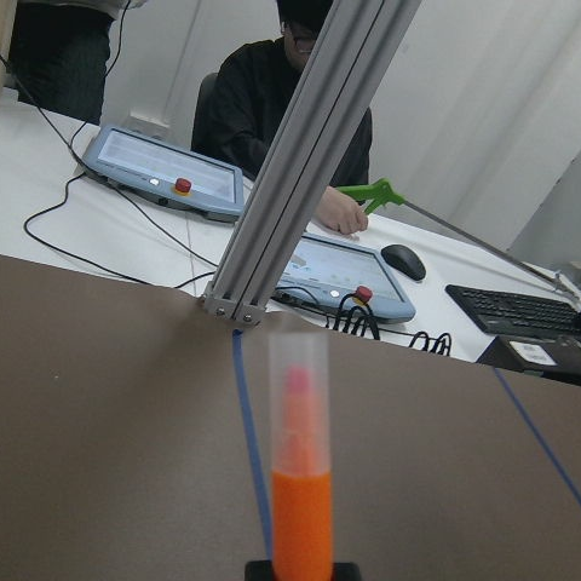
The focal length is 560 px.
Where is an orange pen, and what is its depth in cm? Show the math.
Pixel: (301, 495)
Endpoints: (273, 457), (328, 456)
Size in pixels = √((328 − 273)² + (457 − 456)²) = 55 px
Physical size ≈ 1.4 cm
Distance from the camera = focal length × physical size ÷ size in pixels = 560 × 1.4 ÷ 55 = 14.3 cm
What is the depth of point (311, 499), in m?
0.140
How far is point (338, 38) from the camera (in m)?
0.462
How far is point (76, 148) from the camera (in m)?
1.059
